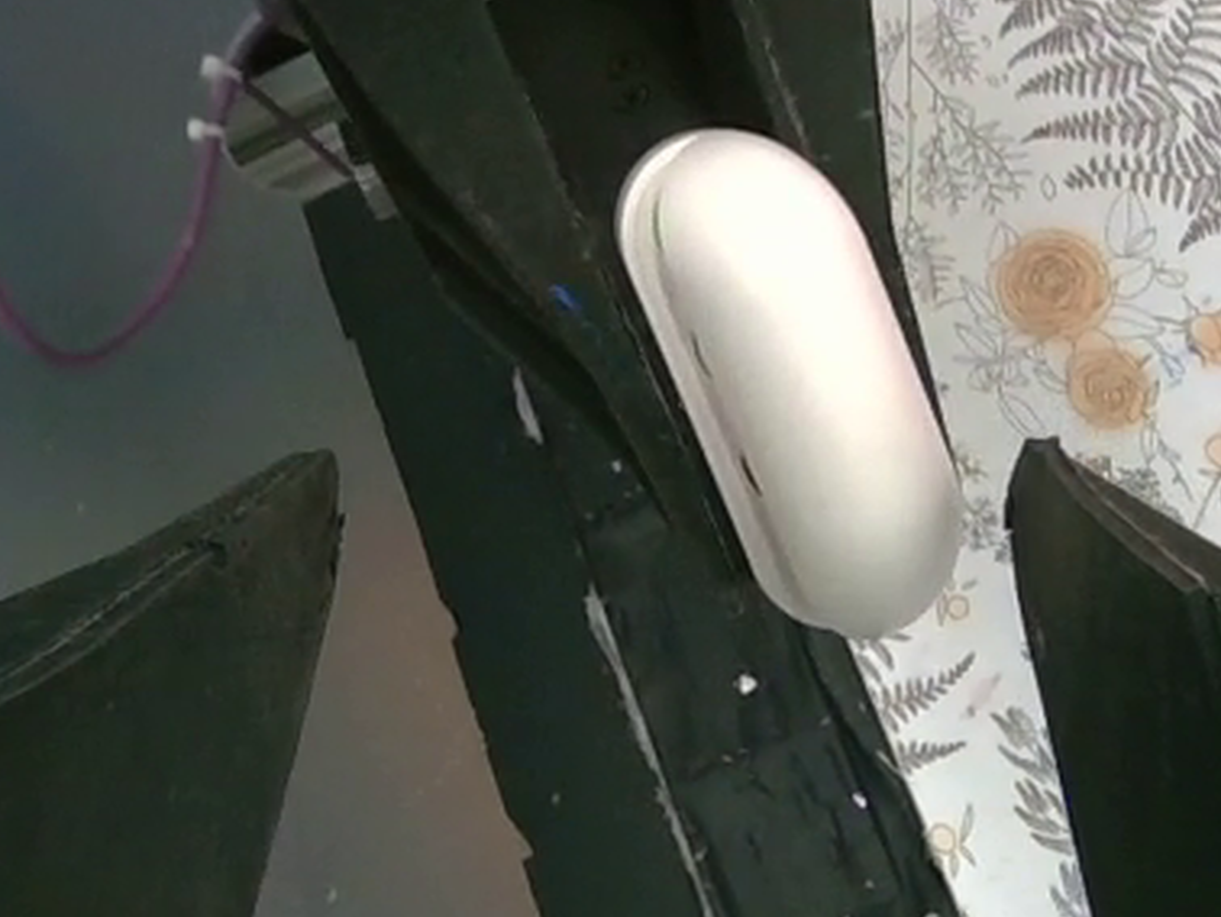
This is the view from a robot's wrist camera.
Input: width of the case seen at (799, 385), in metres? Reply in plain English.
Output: The width across the case seen at (799, 385) works out to 0.029 metres.
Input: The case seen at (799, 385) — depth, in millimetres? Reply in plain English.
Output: Relative to the camera, the case seen at (799, 385) sits at a depth of 146 millimetres.
